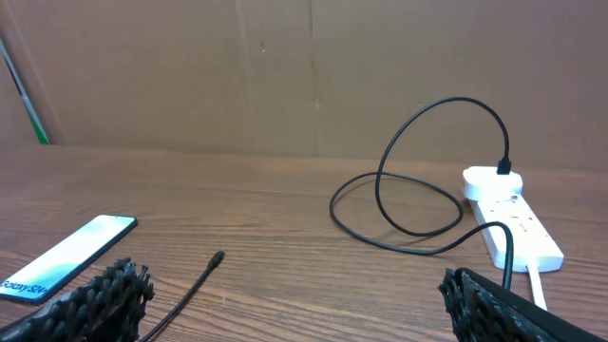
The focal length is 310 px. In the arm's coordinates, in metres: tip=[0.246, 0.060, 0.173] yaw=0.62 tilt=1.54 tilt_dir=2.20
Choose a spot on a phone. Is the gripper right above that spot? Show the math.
Phone: at (32, 285)
Spot straight below the gripper: below the picture
Error right in the picture: about -0.324 m
Error up in the picture: about 0.183 m
Picture right, in the arm's axes = (cos(yaw), sin(yaw)) = (cos(0.62), sin(0.62)) = (0.814, 0.581)
Picture up, in the arm's axes = (-sin(yaw), cos(yaw)) = (-0.581, 0.814)
Move = error right * picture right + error up * picture up = -0.324 * (0.814, 0.581) + 0.183 * (-0.581, 0.814) = (-0.370, -0.039) m
Goal = tip + move = (0.246, 0.060) + (-0.370, -0.039) = (-0.124, 0.021) m
Length of the move = sqrt((-0.370)^2 + (-0.039)^2) = 0.372 m
Lined up (within 0.02 m)? 0.372 >= 0.02, so no
